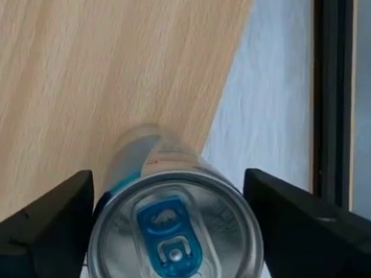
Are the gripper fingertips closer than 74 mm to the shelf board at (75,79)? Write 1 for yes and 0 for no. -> 0
